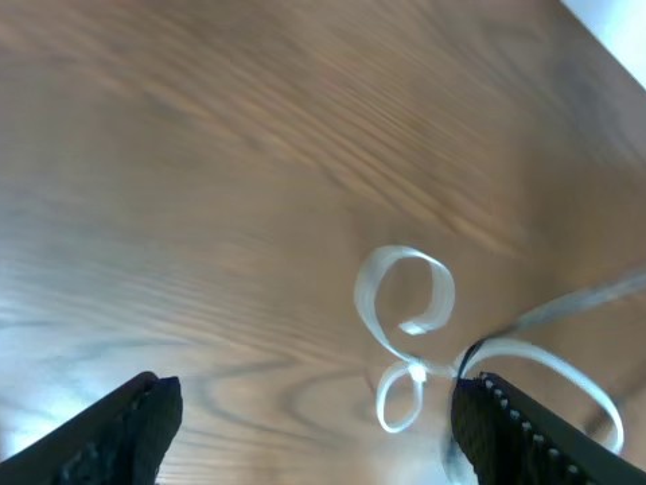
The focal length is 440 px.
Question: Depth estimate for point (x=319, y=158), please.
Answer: 16.9 inches

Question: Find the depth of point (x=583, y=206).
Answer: 26.4 inches

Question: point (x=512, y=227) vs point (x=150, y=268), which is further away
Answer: point (x=512, y=227)

